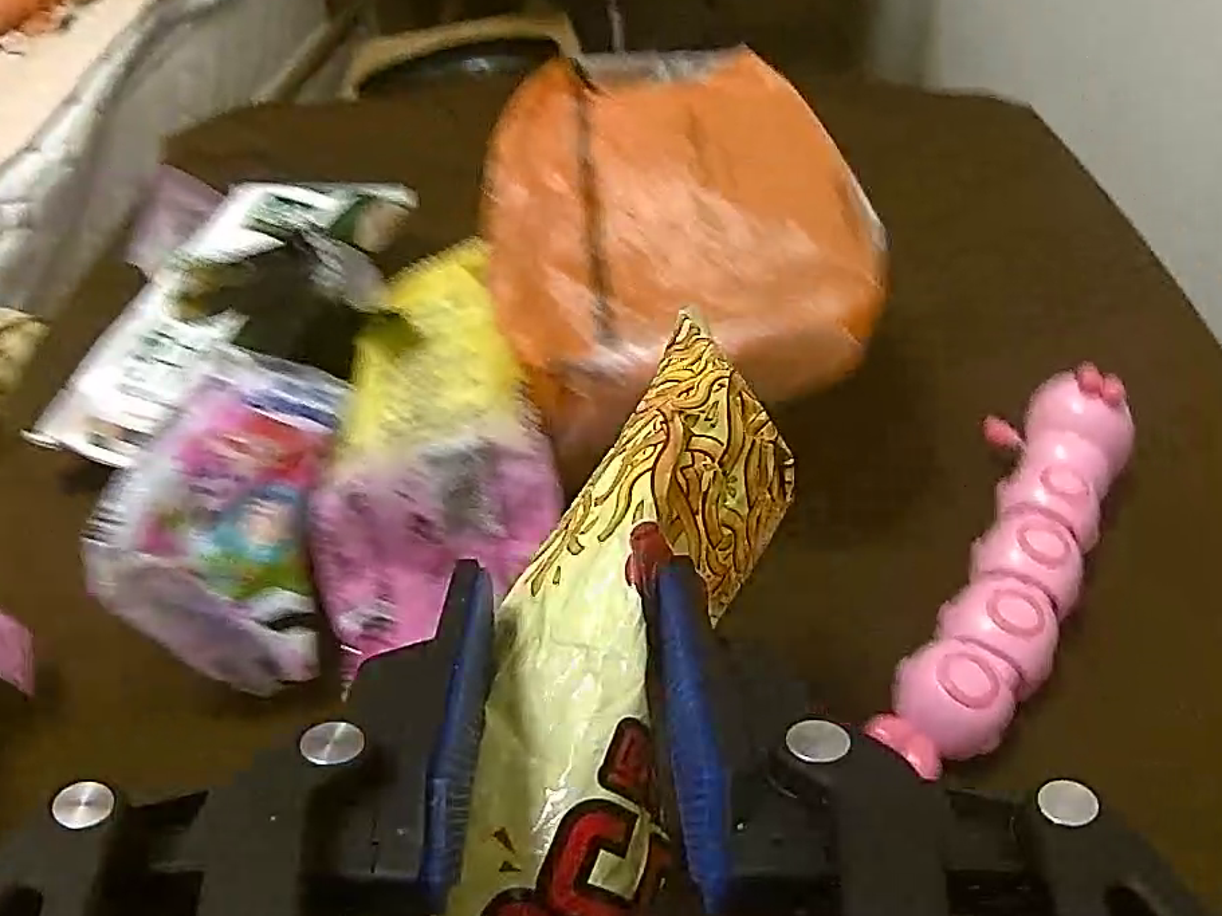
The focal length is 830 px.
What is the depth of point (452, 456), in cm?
22.0
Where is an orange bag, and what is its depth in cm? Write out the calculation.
Position in the image: (641, 189)
Opposite edges: (492, 292), (849, 168)
Apparent size = sqrt((849 - 492)^2 + (292 - 168)^2) = 378 px
Actual size ≈ 11.3 cm
Depth = focal length * actual size / apparent size = 830 * 11.3 / 378 = 24.8 cm
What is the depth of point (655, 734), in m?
0.097
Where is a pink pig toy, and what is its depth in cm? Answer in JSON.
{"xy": [955, 692], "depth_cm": 17.2}
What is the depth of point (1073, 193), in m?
0.374
